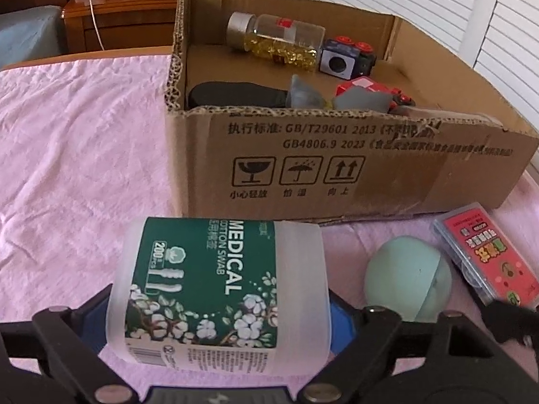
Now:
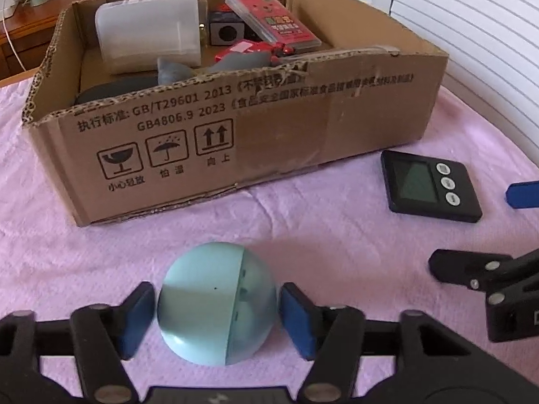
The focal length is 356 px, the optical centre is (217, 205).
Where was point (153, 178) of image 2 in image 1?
[275, 194]
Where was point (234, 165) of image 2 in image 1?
[348, 199]
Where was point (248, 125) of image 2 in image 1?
[375, 166]
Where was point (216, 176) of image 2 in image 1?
[330, 206]
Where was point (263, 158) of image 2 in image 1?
[374, 199]
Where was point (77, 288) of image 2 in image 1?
hidden
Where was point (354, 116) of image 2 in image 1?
[457, 177]
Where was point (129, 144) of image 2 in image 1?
[269, 158]
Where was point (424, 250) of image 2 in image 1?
hidden
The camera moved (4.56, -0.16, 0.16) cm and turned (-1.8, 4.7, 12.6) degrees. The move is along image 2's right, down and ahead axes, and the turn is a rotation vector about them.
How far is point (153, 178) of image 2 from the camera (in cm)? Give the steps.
In image 1: (275, 194)
Lens distortion: small
Without the rotation = (275, 194) rotated by (1.8, -4.7, -12.6) degrees = (241, 174)
Disparity in x = 241 − 153 = 88 px
Pixels from centre = 241 − 217 = 24 px
Depth = (focal length × move right − pixels from centre × move ahead) / disparity = (356 × 4.56 − 24 × 0.16) / 88 = (1623.36 − 3.84) / 88 = 1619.52 / 88 = 18.4 cm
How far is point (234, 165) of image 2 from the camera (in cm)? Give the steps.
In image 1: (348, 199)
Lens distortion: too large to triangulate
Depth by eye ≈ 19.2 cm
